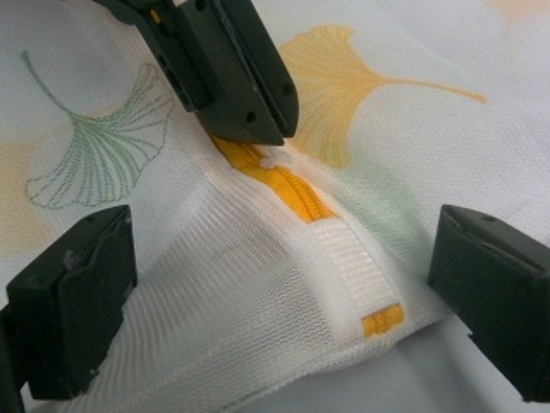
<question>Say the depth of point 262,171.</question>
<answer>0.09m</answer>
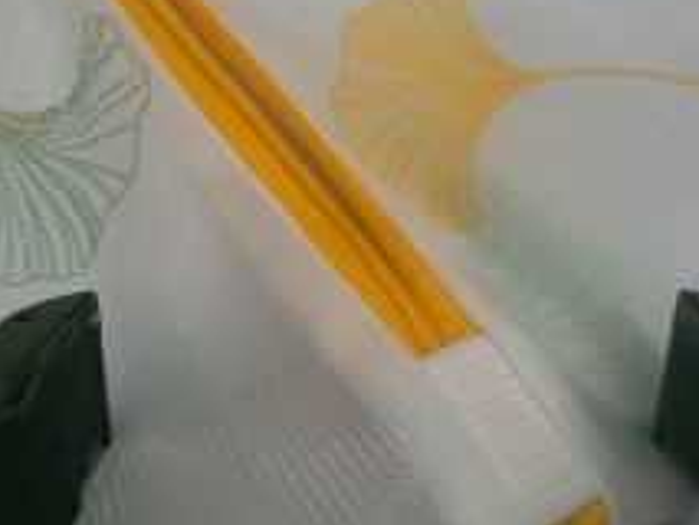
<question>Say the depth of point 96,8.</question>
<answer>0.11m</answer>
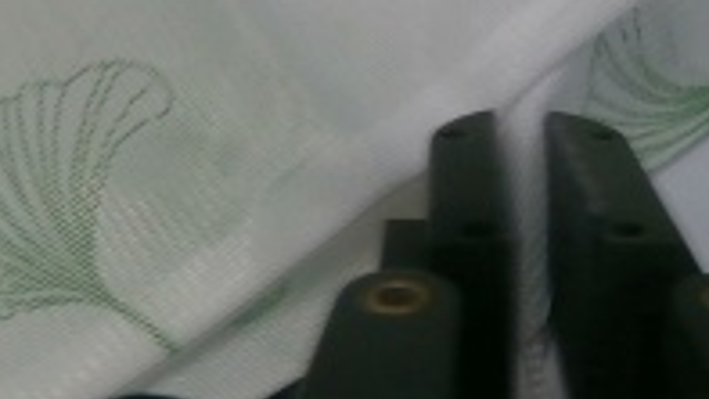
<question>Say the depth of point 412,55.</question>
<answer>0.15m</answer>
